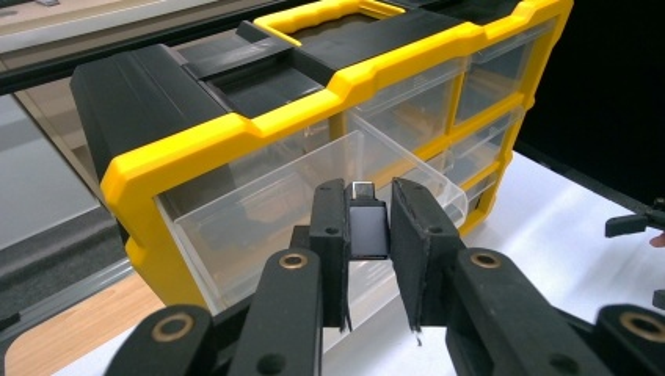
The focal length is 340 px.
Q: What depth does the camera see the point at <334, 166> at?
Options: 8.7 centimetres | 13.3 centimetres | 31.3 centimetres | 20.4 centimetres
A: 20.4 centimetres
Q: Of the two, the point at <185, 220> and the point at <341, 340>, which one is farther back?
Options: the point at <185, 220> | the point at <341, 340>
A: the point at <341, 340>
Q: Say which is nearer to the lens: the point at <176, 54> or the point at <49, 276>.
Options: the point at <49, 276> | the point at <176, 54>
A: the point at <176, 54>
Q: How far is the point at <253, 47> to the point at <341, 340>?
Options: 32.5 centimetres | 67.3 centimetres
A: 32.5 centimetres
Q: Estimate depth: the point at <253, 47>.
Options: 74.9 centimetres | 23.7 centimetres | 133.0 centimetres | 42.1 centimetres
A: 23.7 centimetres
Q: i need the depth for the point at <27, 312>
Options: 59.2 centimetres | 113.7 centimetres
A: 113.7 centimetres
